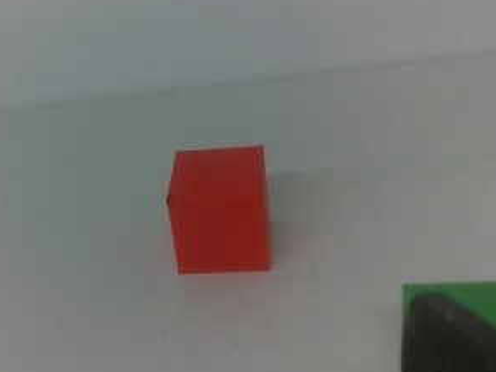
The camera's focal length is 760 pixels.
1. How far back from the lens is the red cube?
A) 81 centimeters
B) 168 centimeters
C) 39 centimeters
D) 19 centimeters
C
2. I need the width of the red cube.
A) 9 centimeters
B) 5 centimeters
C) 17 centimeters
B
